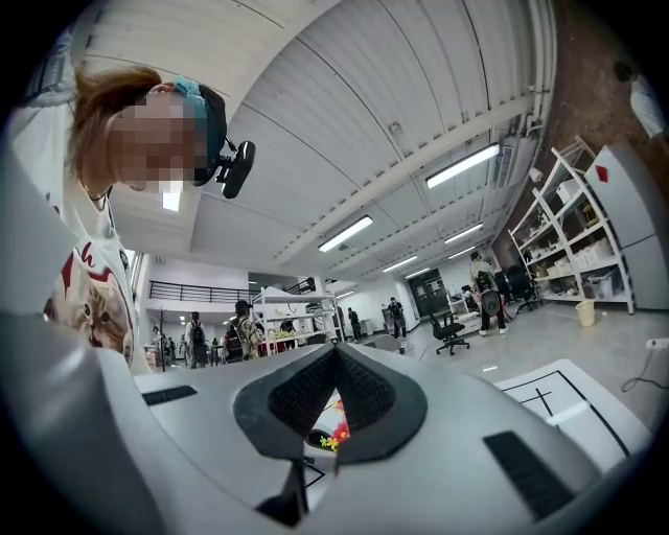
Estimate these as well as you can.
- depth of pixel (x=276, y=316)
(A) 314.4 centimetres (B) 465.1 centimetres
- (A)
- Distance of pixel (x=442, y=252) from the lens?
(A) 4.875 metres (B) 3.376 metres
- (A)
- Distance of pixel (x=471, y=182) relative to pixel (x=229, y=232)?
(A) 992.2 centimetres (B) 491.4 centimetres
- (B)
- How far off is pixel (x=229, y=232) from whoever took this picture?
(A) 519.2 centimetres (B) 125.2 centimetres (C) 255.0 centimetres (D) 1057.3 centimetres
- (C)
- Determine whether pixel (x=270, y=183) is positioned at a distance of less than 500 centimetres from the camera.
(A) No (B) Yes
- (B)
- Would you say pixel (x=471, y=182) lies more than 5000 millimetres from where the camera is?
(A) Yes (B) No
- (B)
